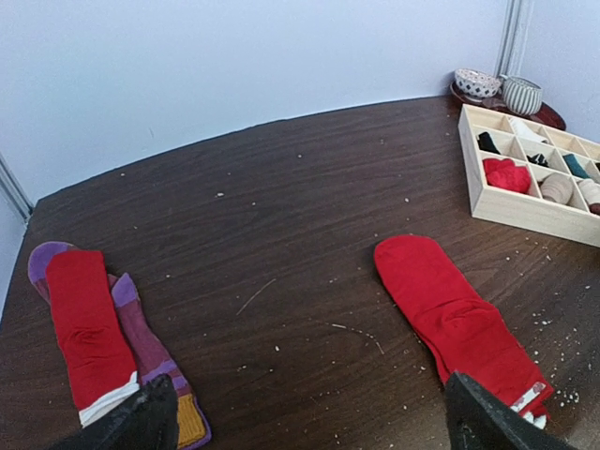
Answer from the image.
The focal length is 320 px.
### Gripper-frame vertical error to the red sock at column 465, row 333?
0.105 m down

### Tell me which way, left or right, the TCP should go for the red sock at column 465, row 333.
Right

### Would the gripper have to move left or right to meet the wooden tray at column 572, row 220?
Right

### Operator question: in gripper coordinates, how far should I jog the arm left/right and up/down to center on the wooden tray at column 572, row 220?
0.344 m to the right, 0.031 m down

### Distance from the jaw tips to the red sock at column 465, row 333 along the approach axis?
0.134 m

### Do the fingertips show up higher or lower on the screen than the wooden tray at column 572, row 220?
Lower

